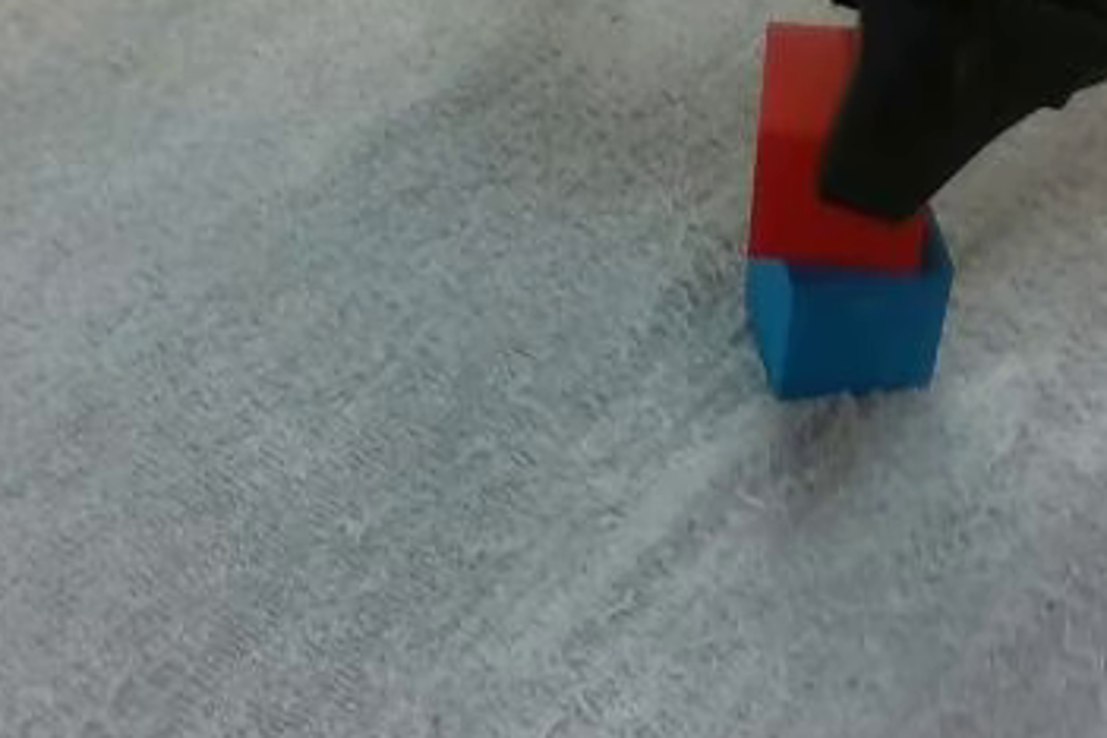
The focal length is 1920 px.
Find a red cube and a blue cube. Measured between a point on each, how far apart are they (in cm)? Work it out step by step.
Red cube: pixel (808, 58), depth ≈ 42.5 cm
Blue cube: pixel (837, 332), depth ≈ 44.1 cm
Gap in the image plane ≈ 6.1 cm
Depth gap = 44.1 - 42.5 = 1.6 cm
Distance = √(gap in the image plane² + depth gap²) = √(6.1² + 1.6²) = 6.3 cm
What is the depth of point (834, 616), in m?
0.41
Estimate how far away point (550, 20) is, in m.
0.55
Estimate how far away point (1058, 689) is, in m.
0.41
